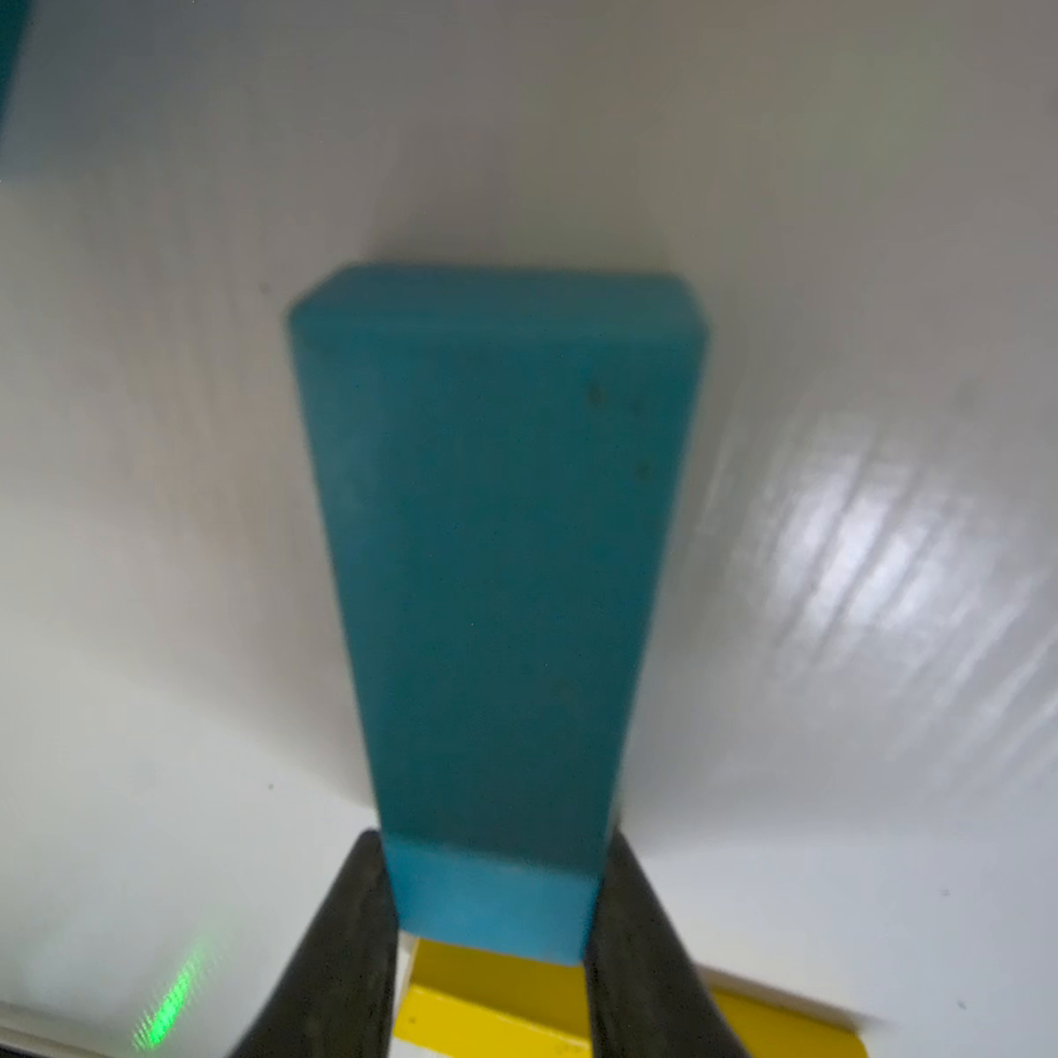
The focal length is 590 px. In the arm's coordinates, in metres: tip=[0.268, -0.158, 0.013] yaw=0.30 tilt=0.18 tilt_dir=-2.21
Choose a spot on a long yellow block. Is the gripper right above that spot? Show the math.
Long yellow block: at (485, 1004)
Spot straight below the gripper: (492, 862)
Gap right in the picture ≈ 0.000 m
Gap up in the picture ≈ -0.027 m
Picture right, in the arm's axes = (cos(yaw), sin(yaw)) = (cos(0.30), sin(0.30)) = (0.955, 0.296)
Picture up, in the arm's axes = (-sin(yaw), cos(yaw)) = (-0.296, 0.955)
Move = gap right * picture right + gap up * picture up = 0.000 * (0.955, 0.296) + (-0.027) * (-0.296, 0.955) = (0.008, -0.026) m
Target = tip + move = (0.268, -0.158) + (0.008, -0.026) = (0.276, -0.184) m
Length of the move = sqrt(0.008^2 + (-0.026)^2) = 0.027 m
Lined up (within 0.02 m)? 0.027 >= 0.02, so no
